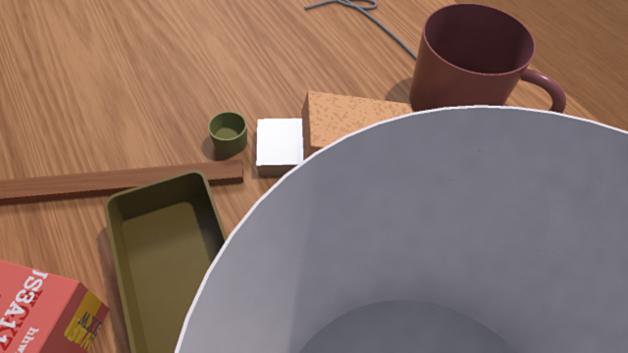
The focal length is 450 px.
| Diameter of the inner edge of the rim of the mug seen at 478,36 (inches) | 3.4 inches |
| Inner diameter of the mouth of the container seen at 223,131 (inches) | 1.2 inches |
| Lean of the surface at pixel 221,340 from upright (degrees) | 3° |
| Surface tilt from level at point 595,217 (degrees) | 87° |
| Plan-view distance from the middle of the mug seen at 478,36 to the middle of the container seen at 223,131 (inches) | 8.3 inches |
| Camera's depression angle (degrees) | 56° |
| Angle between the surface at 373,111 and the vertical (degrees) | 79° |
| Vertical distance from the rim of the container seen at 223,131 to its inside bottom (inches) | 0.7 inches |
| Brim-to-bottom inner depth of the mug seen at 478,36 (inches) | 2.8 inches |
